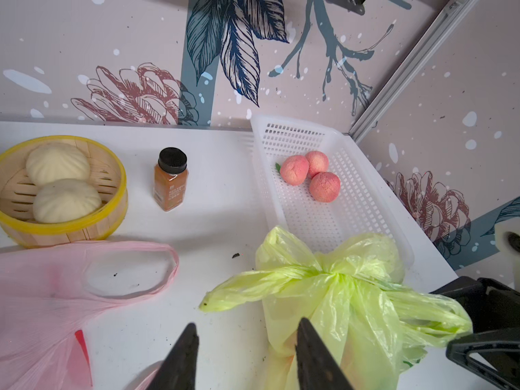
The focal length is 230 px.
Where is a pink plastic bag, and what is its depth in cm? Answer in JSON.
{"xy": [7, 302], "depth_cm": 26.5}
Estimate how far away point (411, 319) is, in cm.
20.3
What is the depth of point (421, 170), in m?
0.711
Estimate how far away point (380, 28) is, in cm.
62.3
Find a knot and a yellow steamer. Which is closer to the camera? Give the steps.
Knot: at (330, 274), depth ≈ 20.0 cm
Yellow steamer: at (59, 232), depth ≈ 29.0 cm
Comparison: 20.0 < 29.0
Closer to the camera: knot
